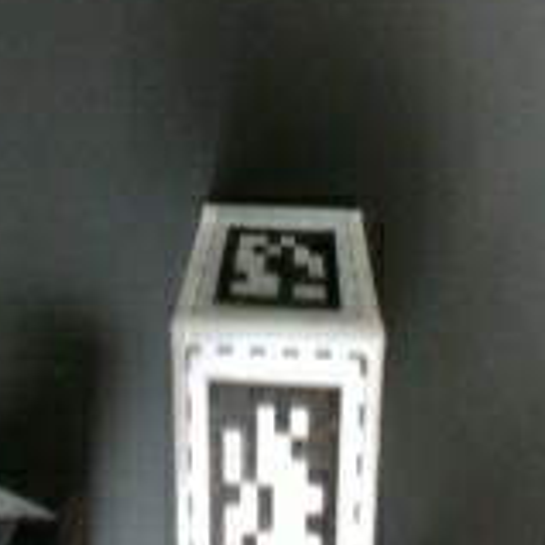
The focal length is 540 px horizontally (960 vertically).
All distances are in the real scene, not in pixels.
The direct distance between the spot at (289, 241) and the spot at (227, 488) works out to 2.7 centimeters.
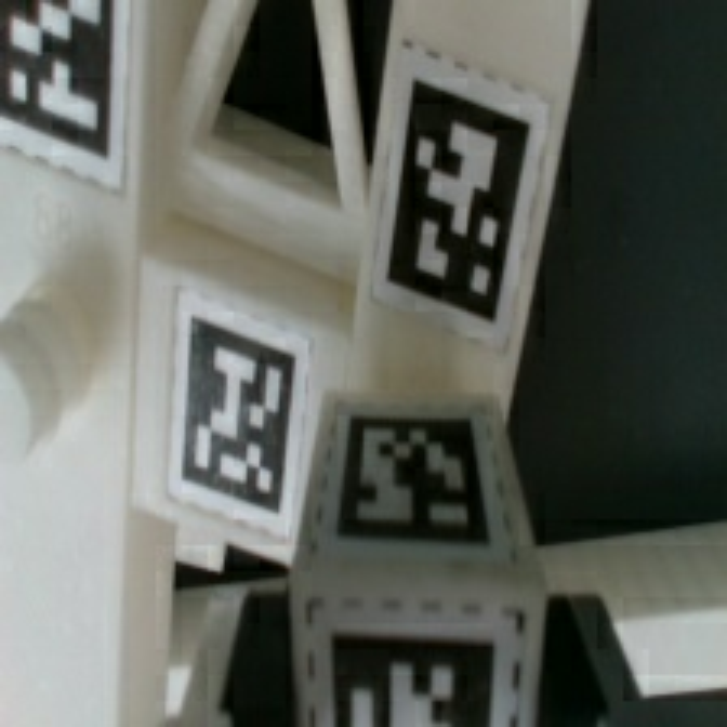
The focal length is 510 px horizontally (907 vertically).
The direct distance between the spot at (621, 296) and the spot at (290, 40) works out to 13.2 centimeters.
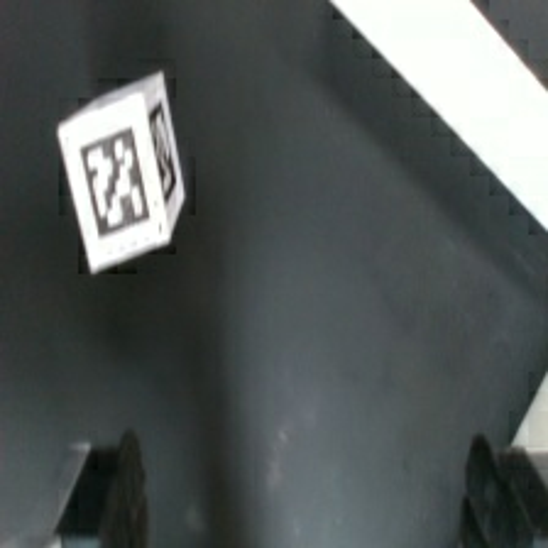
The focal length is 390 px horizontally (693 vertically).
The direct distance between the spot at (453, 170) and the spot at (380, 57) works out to 4.5 centimeters.
